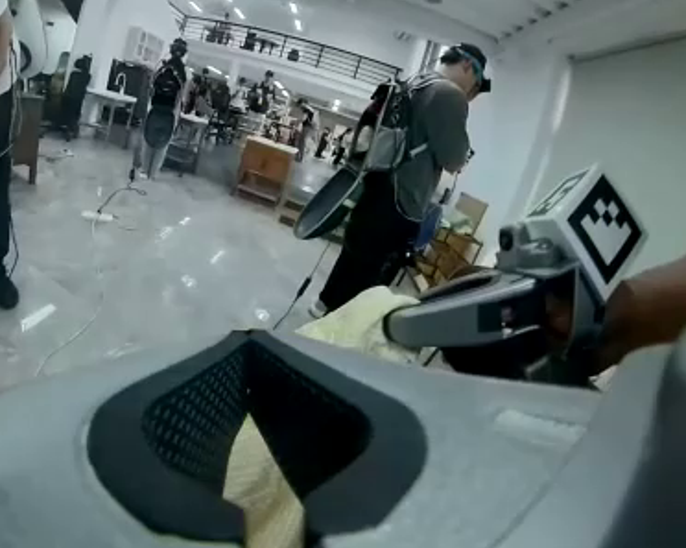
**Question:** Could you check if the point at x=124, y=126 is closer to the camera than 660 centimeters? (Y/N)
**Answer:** Y

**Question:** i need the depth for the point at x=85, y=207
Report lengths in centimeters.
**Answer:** It's about 144.3 centimeters away.

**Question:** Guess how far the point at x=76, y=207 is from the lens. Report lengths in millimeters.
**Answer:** Approximately 1381 millimeters.

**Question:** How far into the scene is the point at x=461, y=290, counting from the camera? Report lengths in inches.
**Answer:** The point at x=461, y=290 sits about 9.2 inches away.

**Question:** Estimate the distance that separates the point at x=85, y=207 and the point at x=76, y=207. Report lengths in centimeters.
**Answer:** Around 7.2 centimeters.

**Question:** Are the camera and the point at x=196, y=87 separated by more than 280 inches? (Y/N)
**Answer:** N

